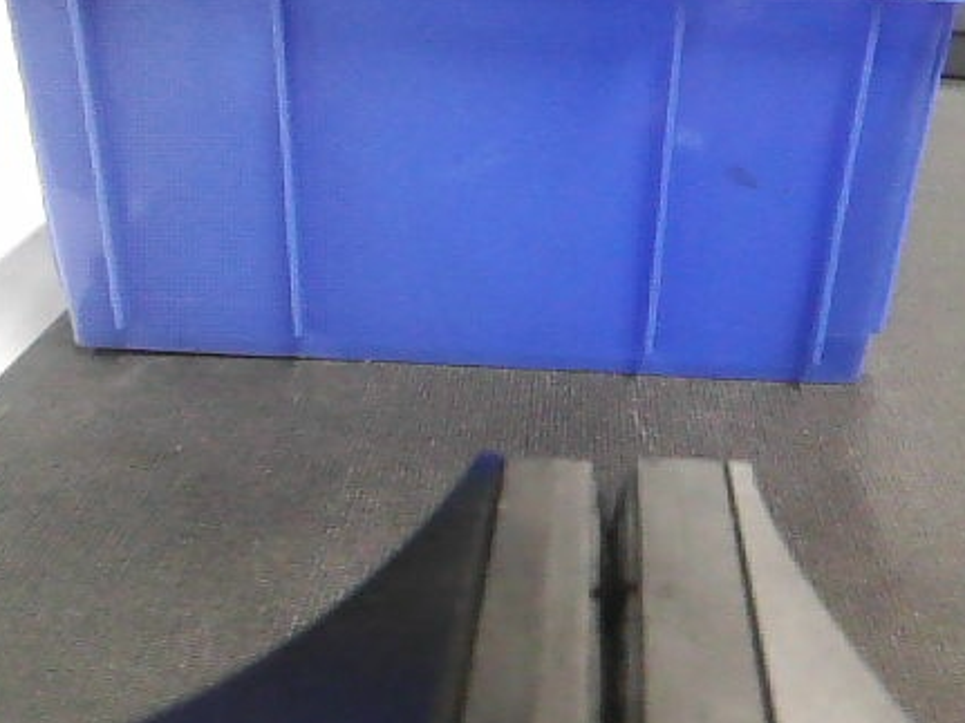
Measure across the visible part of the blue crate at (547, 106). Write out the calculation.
True size ≈ 31.4 cm
Opposite edges: (24, 82), (927, 125)
Size in the image = √((927 − 24)² + (125 − 82)²) = 904 px
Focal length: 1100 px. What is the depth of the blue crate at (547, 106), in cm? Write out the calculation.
Distance from the camera = focal length × true size / size in the image = 1100 × 31.4 / 904 = 38.2 cm
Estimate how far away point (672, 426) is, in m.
0.409
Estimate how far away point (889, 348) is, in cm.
48.6
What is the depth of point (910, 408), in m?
0.437
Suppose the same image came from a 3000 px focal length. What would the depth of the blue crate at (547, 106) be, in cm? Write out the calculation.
Distance from the camera = focal length × true size / size in the image = 3000 × 31.4 / 904 = 104.2 cm
